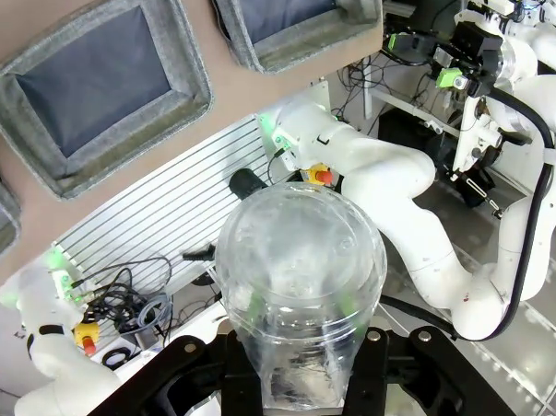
Where along the depth axis is the spot at pixel column 445, row 215, counting from the camera? Answer in a sentence.
=> I'd say 118.0 inches.
Where along the depth axis is the spot at pixel column 530, row 227, counting from the camera? Answer in a sentence.
=> I'd say 17.5 inches.
Where along the depth axis is the spot at pixel column 210, row 367, counting from the camera? Answer in a sentence.
=> I'd say 3.8 inches.
Where along the depth axis is the spot at pixel column 431, row 135, counting from the camera? Answer in a sentence.
=> I'd say 84.5 inches.
